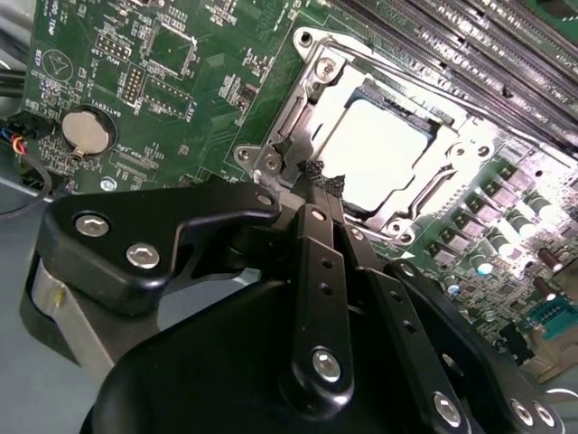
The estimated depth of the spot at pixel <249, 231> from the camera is 10.7 centimetres.
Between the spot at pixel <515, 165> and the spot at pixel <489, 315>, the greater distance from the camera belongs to the spot at pixel <489, 315>.
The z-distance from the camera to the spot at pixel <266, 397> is 6.0 centimetres.
